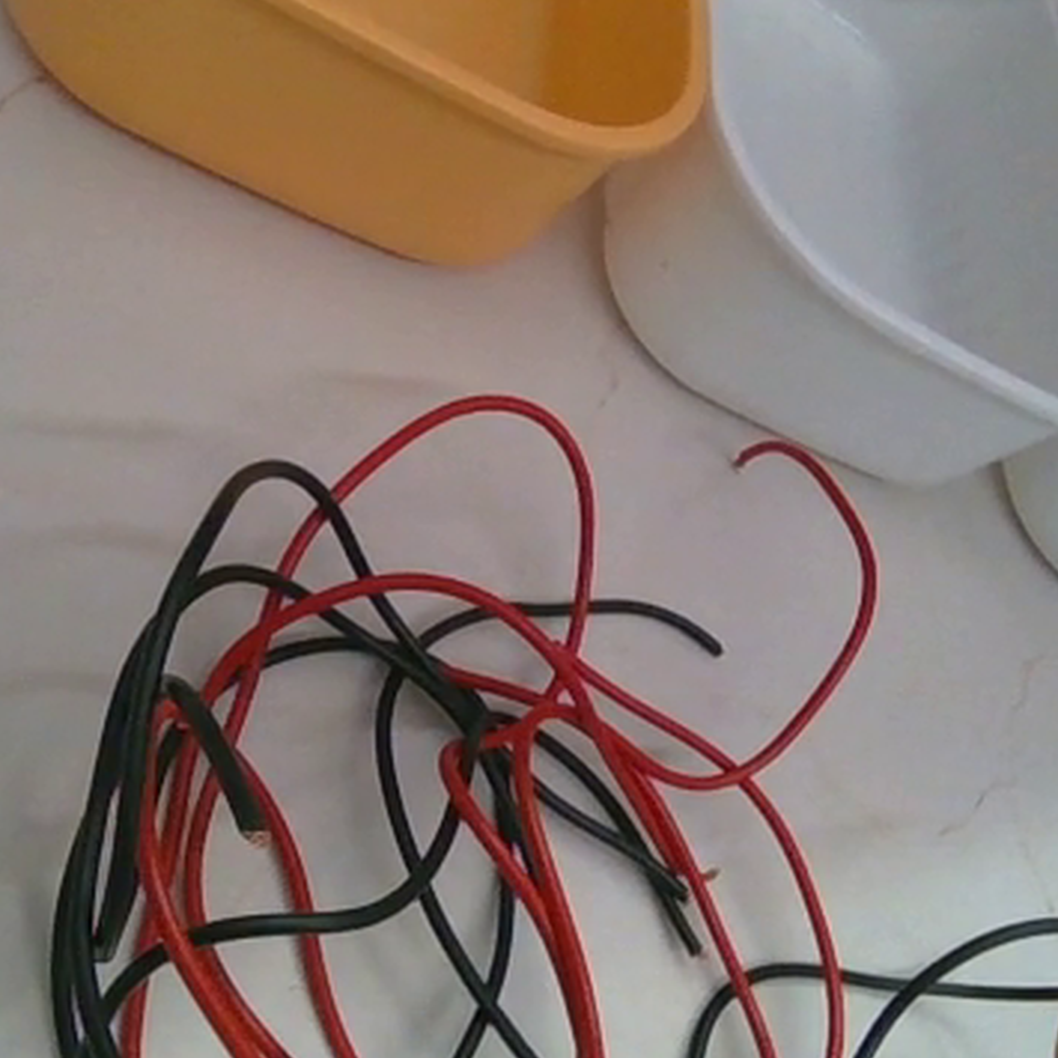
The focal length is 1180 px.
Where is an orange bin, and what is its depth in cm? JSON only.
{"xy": [412, 52], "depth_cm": 22.5}
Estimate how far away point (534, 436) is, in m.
0.293
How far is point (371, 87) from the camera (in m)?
0.233
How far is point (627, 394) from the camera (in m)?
0.316
